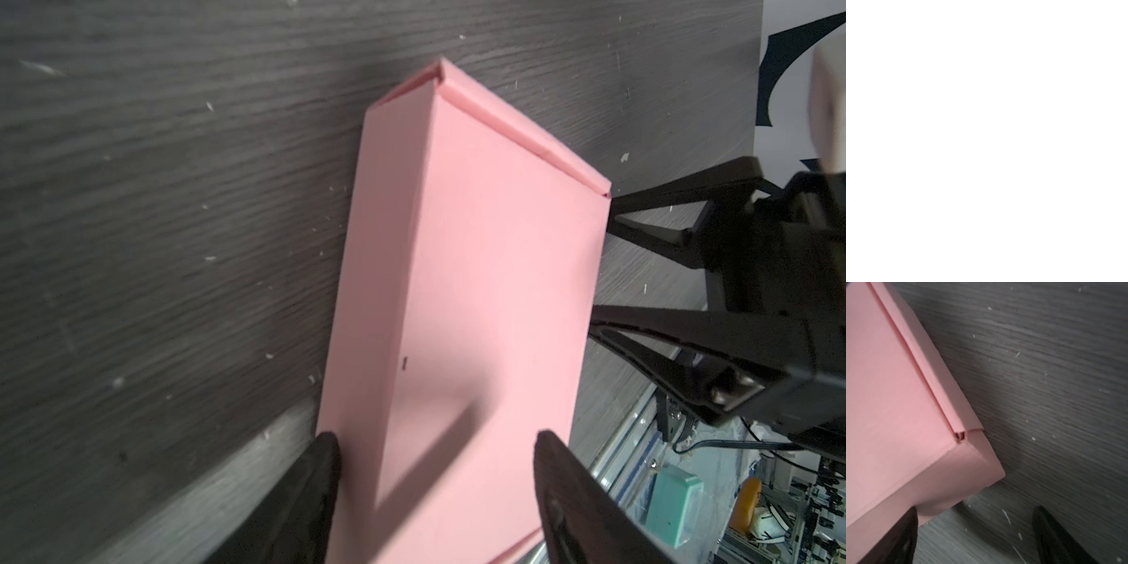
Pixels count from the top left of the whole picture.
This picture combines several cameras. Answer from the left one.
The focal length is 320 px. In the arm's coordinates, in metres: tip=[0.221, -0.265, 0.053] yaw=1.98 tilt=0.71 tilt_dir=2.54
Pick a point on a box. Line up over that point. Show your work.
Box: at (459, 294)
Going straight down, the gripper lands at: (430, 453)
Gap right in the picture ≈ 0.009 m
Gap up in the picture ≈ 0.044 m
Picture right, in the arm's axes = (cos(yaw), sin(yaw)) = (cos(1.98), sin(1.98)) = (-0.398, 0.917)
Picture up, in the arm's axes = (-sin(yaw), cos(yaw)) = (-0.917, -0.398)
Move = gap right × picture right + gap up × picture up = 0.009 × (-0.398, 0.917) + 0.044 × (-0.917, -0.398) = (-0.044, -0.009) m
Goal = tip + move = (0.221, -0.265) + (-0.044, -0.009) = (0.177, -0.274) m
Distance to move = √((-0.044)² + (-0.009)²) = 0.045 m
Lined up before the move (within 0.02 m)? 0.045 ≥ 0.02, so no
